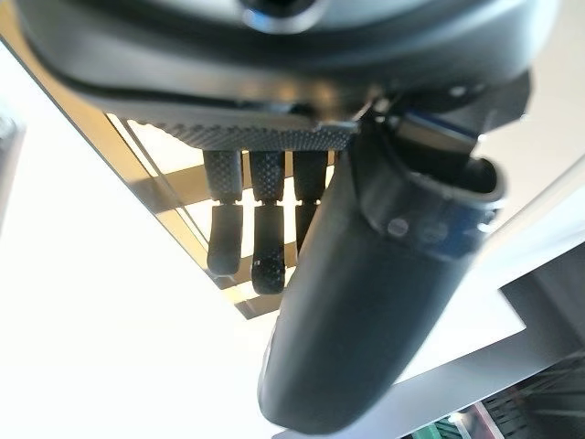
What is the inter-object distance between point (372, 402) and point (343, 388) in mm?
10

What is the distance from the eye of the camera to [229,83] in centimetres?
4.6

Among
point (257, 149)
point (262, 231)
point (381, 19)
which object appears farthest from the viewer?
point (262, 231)

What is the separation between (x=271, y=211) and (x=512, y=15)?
0.111 metres

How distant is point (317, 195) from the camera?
13.1 cm

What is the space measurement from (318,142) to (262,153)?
3.9 cm

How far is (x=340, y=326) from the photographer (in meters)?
0.060

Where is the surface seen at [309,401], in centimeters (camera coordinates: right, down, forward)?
(0.1, 4.4, 7.2)

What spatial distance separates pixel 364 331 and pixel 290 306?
18mm

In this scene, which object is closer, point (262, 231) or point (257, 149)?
point (257, 149)

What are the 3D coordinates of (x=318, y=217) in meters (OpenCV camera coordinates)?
(0.003, -0.003, 0.063)

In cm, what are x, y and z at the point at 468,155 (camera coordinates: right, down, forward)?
(3.2, -1.5, 5.4)

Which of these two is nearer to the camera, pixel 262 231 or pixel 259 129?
pixel 259 129

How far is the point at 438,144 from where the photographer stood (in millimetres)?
53

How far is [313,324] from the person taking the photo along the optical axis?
0.201 ft

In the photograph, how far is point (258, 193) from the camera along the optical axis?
0.431 ft

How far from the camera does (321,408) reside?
0.240 feet

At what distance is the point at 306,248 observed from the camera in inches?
2.59

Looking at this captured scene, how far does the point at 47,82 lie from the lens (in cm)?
37.2

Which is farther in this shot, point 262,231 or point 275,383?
point 262,231

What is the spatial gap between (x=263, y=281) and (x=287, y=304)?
66 mm

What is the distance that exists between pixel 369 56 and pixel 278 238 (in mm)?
104

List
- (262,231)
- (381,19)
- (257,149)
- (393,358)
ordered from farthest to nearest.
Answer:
(262,231), (257,149), (393,358), (381,19)
